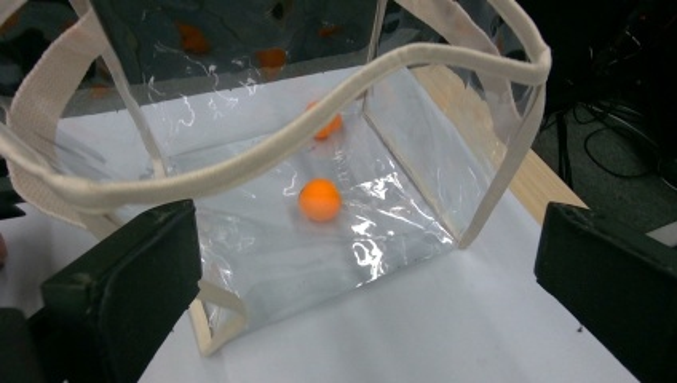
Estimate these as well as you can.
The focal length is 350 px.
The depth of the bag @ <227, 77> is 0.35 m.
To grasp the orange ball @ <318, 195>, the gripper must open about 0.04 m.
